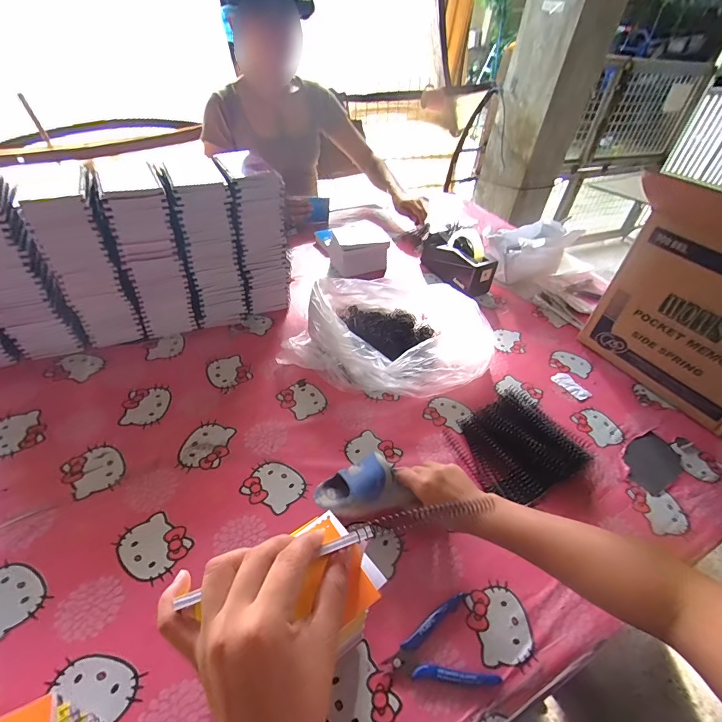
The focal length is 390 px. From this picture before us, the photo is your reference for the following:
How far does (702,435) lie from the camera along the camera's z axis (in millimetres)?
701

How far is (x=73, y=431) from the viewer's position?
0.609 meters

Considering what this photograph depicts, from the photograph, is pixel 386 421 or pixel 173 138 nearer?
pixel 386 421

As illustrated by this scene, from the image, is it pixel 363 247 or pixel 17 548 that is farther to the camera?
pixel 363 247

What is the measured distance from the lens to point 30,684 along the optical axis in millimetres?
393

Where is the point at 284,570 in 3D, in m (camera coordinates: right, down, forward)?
(-0.046, 0.124, 0.231)

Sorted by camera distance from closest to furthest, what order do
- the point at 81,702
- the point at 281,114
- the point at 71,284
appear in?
the point at 81,702 → the point at 71,284 → the point at 281,114

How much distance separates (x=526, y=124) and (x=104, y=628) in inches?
99.72

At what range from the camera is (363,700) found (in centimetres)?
40.2

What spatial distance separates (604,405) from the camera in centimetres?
73.4

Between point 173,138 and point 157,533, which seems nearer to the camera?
point 157,533

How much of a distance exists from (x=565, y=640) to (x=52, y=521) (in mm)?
655

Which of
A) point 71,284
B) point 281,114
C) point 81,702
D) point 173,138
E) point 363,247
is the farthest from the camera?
point 173,138

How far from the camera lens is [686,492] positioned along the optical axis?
0.606 meters

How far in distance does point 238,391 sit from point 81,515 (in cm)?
27.7

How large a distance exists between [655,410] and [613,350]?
0.469ft

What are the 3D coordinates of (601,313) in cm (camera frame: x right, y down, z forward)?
(49.7, -9.8, 80.5)

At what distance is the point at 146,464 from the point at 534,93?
2.416 metres

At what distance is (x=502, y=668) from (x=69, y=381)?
2.535 feet

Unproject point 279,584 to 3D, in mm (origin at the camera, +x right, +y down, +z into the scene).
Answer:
(-47, 129, 224)

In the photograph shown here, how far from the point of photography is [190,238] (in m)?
0.686

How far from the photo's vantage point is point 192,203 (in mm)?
653

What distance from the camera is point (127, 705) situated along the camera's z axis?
387 millimetres
